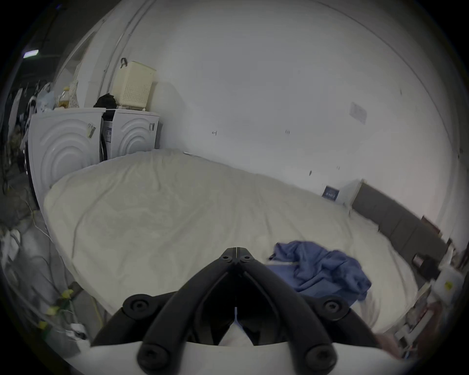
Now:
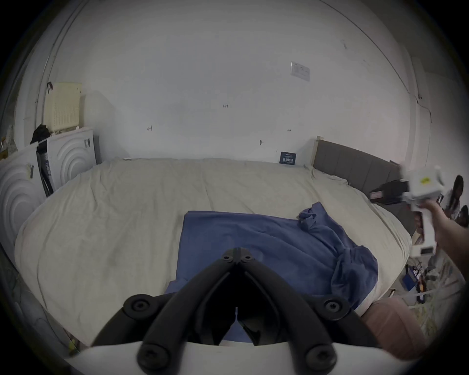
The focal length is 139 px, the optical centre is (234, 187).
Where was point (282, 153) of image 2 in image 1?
[327, 187]
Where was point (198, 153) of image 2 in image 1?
[253, 168]
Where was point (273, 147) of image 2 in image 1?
[320, 180]
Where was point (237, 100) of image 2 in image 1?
[298, 129]
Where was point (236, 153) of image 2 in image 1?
[286, 177]
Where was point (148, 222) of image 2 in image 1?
[213, 216]
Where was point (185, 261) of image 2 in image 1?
hidden
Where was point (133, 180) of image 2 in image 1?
[196, 175]
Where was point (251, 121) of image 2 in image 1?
[307, 151]
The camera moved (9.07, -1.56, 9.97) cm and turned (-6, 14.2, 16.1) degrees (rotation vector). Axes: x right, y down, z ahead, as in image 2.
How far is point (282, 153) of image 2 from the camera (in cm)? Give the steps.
In image 1: (327, 187)
Lens distortion: too large to triangulate
Estimated depth ≈ 125.5 cm
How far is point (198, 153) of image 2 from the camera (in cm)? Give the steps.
In image 1: (253, 168)
Lens distortion: small
With the camera's turn undone = (253, 168) rotated by (6, -14.2, -16.1) degrees = (211, 153)
Shift in x = 211 − 198 = 13 px
Pixels from centre = 211 − 234 = -23 px
Depth = (focal length × move right − pixels from centre × move ahead) ÷ shift = (139 × 9.07 − (-23) × 9.97) ÷ 13 = (1260.73 − (-229.31)) ÷ 13 = 1490.04 ÷ 13 = 114.6 cm
